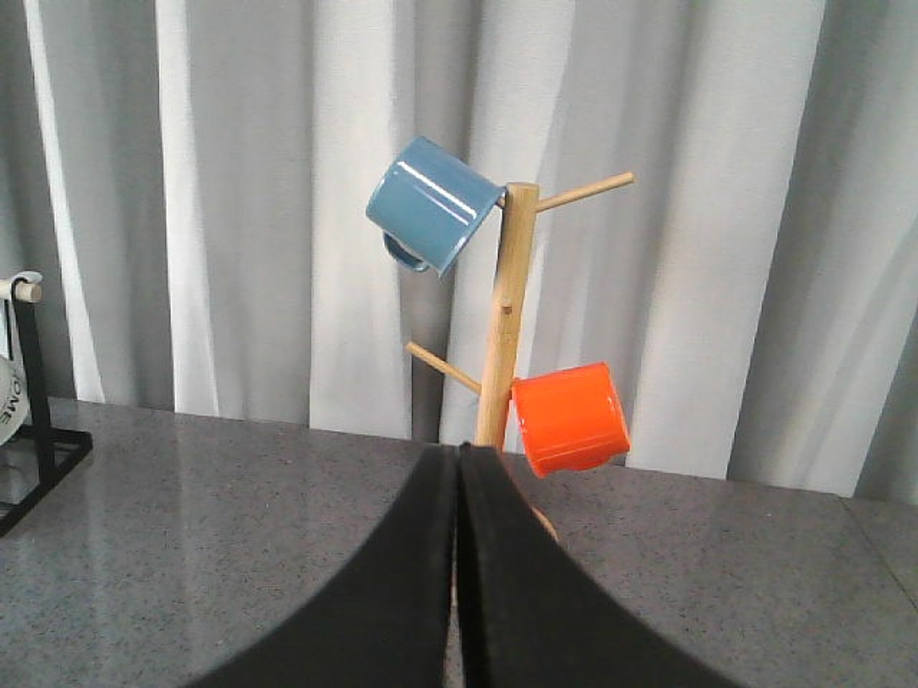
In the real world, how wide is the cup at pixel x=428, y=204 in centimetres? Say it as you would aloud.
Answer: Seven centimetres
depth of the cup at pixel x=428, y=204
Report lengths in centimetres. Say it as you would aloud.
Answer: Forty-four centimetres
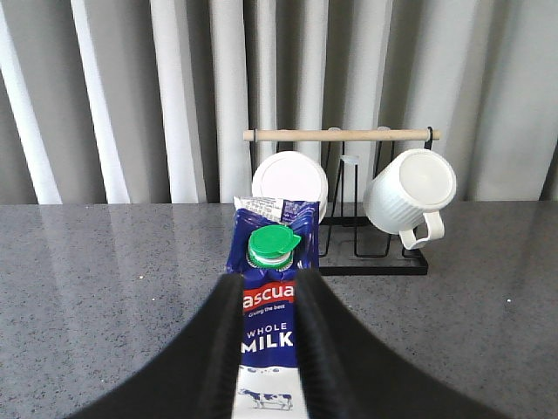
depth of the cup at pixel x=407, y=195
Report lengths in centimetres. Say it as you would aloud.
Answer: Forty-seven centimetres
